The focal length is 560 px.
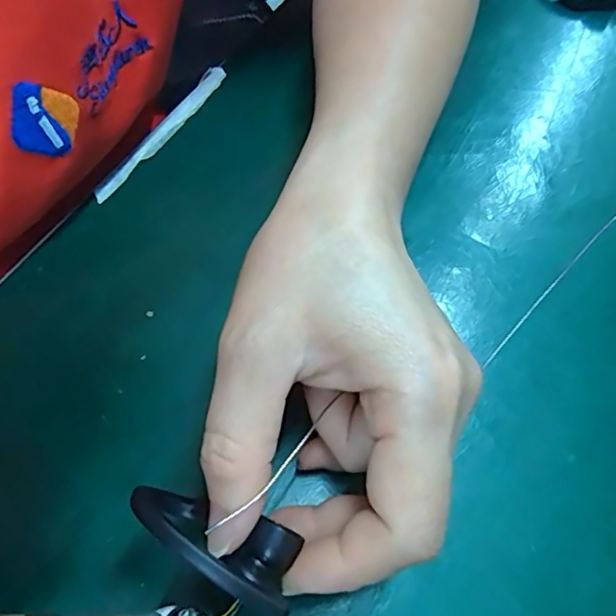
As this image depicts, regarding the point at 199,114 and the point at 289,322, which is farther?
the point at 199,114

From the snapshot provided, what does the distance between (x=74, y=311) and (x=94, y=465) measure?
6.2 cm

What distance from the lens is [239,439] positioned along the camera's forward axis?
5.75 inches

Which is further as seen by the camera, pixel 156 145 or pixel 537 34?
pixel 537 34

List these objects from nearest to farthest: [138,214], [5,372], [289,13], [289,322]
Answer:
[289,322] < [5,372] < [138,214] < [289,13]

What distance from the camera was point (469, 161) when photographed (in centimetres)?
27.5

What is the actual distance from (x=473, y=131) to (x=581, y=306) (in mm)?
104

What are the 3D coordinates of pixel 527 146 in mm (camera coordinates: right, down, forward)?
(112, -83, 283)

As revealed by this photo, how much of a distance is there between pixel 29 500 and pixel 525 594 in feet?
0.554

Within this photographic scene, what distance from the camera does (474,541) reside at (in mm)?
195

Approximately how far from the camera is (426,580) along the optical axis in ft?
0.618

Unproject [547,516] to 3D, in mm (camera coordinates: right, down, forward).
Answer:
(83, 72, 201)

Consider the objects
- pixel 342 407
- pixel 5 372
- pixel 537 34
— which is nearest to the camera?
pixel 342 407

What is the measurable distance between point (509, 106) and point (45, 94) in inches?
8.90

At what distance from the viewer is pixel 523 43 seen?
0.321m

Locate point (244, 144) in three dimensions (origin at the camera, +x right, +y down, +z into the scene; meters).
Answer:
(-0.031, -0.081, 0.271)

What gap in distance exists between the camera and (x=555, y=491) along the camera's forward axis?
0.674 feet

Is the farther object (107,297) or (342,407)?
(107,297)

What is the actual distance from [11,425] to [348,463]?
12.5 centimetres

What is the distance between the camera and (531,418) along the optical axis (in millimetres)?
219

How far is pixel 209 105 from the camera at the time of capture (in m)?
0.284

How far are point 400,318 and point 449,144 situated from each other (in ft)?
0.538

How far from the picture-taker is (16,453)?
0.203m
